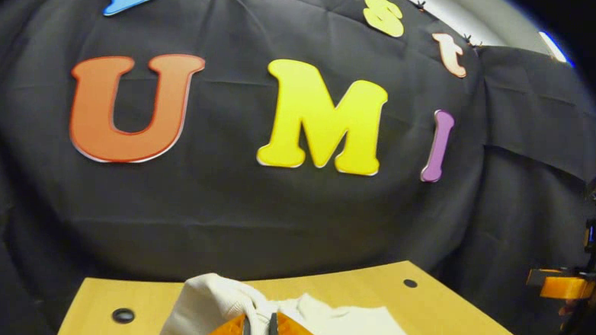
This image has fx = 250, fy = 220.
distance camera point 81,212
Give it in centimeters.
39.2 cm.
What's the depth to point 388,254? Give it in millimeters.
774 mm.
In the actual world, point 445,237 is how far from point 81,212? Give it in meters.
1.264 m.
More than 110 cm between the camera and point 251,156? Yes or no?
No.
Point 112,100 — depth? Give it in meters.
0.407 m.
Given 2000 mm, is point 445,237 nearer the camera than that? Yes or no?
Yes.
